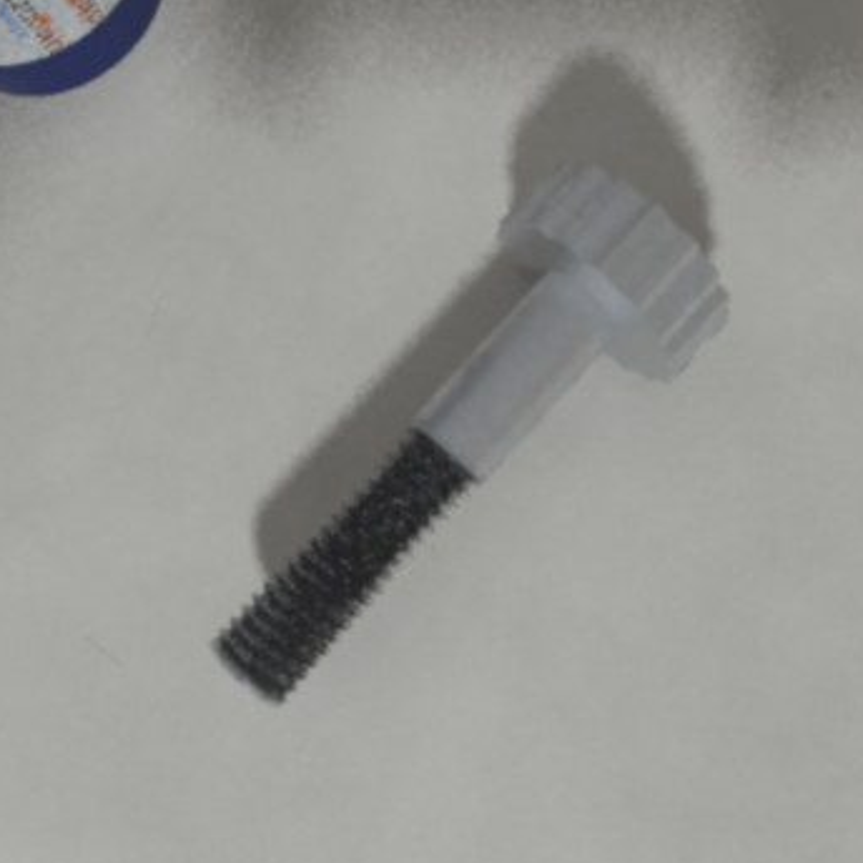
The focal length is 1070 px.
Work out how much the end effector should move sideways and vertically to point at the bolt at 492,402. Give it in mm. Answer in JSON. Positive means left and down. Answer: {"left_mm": -17, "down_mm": -4}
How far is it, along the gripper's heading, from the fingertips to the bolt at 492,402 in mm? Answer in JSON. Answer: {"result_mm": 112}
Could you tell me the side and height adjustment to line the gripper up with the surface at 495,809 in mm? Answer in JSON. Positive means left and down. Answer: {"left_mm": -18, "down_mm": 80}
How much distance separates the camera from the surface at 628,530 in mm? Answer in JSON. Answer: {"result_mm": 229}
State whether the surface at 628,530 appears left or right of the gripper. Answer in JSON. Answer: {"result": "right"}
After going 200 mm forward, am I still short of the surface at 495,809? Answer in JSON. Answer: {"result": false}
